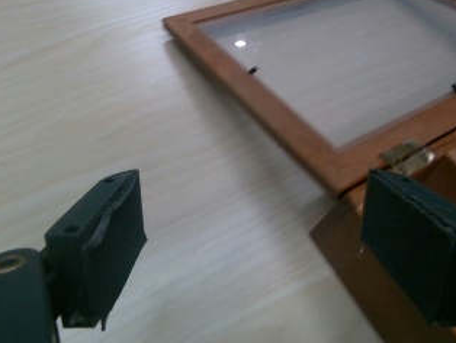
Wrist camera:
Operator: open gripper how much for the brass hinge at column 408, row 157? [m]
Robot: 0.015 m
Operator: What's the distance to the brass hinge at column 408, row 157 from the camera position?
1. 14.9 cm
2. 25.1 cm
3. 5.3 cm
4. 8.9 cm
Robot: 1.
